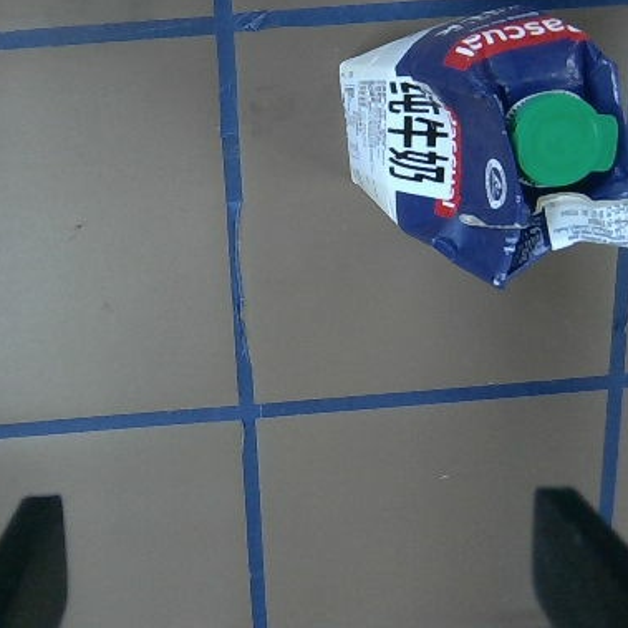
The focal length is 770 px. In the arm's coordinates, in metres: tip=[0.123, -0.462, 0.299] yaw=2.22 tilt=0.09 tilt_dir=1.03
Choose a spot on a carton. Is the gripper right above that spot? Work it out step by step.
Carton: pixel (484, 149)
Spot straight below the gripper: (240, 228)
Error right in the picture ≈ 0.081 m
Error up in the picture ≈ 0.060 m
Picture right, in the arm's axes = (cos(yaw), sin(yaw)) = (cos(2.22), sin(2.22)) = (-0.605, 0.797)
Picture up, in the arm's axes = (-sin(yaw), cos(yaw)) = (-0.797, -0.605)
Move = error right × picture right + error up × picture up = 0.081 × (-0.605, 0.797) + 0.060 × (-0.797, -0.605) = (-0.097, 0.028) m
Goal = tip + move = (0.123, -0.462) + (-0.097, 0.028) = (0.026, -0.434) m
Distance to move = √((-0.097)² + 0.028²) = 0.101 m
Lined up (within 0.02 m)? 0.101 ≥ 0.02, so no
